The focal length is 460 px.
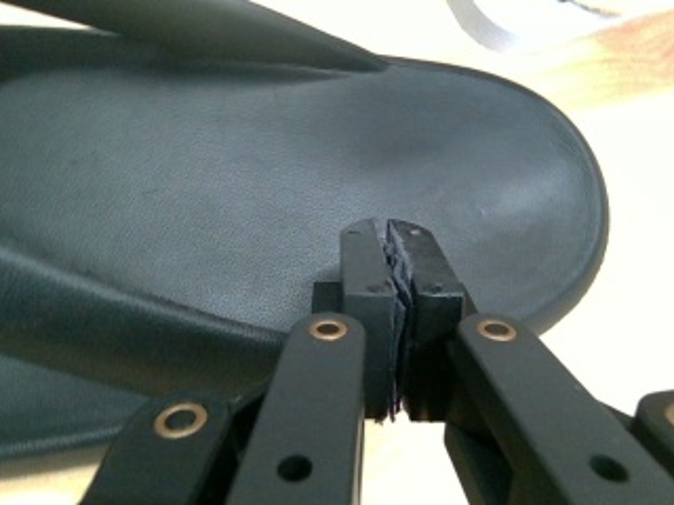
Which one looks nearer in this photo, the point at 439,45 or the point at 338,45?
the point at 338,45

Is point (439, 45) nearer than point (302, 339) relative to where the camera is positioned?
No

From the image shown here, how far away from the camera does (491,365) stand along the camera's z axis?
0.07 m

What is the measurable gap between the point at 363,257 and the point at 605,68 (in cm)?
14.9

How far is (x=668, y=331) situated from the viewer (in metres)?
0.16

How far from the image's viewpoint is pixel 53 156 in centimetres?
11.9

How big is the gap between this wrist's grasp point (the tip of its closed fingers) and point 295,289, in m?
0.02

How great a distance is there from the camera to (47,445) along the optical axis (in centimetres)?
9.7

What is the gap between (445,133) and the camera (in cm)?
14.6

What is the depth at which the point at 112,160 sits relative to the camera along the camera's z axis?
4.79 inches

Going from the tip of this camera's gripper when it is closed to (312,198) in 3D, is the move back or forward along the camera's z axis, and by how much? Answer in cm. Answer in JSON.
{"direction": "forward", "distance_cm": 1.9}

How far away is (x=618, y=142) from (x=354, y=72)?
0.10 meters

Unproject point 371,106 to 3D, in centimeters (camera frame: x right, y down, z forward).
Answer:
(1.1, -4.7, 14.5)

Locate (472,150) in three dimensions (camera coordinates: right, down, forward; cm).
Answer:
(4.3, -3.3, 14.6)

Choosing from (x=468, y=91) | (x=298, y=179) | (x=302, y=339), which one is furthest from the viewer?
(x=468, y=91)

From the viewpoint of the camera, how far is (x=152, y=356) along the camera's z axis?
102 millimetres

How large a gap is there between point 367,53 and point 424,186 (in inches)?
1.90

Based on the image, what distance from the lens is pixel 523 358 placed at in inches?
2.59

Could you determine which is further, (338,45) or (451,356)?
(338,45)

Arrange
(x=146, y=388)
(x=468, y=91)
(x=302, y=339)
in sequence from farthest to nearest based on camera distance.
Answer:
(x=468, y=91) > (x=146, y=388) > (x=302, y=339)

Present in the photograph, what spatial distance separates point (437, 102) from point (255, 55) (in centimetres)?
6.0

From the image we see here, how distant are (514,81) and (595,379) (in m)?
0.11

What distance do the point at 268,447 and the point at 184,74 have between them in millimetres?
120

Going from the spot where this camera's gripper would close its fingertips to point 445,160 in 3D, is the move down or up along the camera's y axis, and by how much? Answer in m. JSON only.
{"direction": "up", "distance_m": 0.031}

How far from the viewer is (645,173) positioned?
16.9 centimetres

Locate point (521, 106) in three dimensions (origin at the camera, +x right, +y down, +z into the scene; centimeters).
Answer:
(6.3, -5.0, 15.5)

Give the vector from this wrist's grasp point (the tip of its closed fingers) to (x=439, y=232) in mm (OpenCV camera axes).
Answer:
(20, -8, 23)
